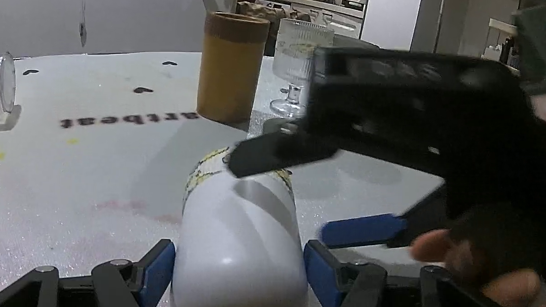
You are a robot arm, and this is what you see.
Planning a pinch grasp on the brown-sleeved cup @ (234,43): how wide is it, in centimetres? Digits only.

6.5

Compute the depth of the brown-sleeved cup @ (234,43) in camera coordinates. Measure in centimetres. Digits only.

34.4

